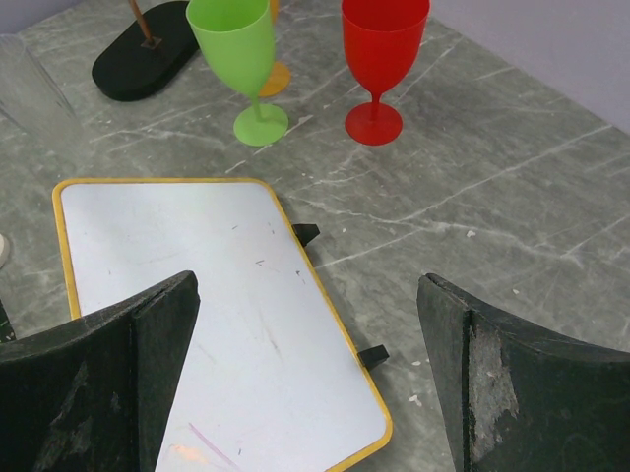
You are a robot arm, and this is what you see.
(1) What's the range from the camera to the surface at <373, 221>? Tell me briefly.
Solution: I'd estimate 445 millimetres.
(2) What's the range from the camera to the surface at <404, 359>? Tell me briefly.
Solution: I'd estimate 373 millimetres.
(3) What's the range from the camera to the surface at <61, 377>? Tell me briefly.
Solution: I'd estimate 68 millimetres.
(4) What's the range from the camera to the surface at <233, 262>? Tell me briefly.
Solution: I'd estimate 357 millimetres.
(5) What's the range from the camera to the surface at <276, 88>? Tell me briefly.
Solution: I'd estimate 553 millimetres.
